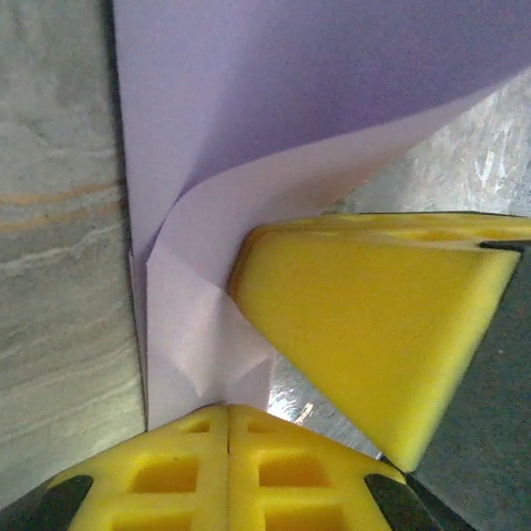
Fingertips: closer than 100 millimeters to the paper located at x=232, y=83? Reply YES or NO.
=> YES
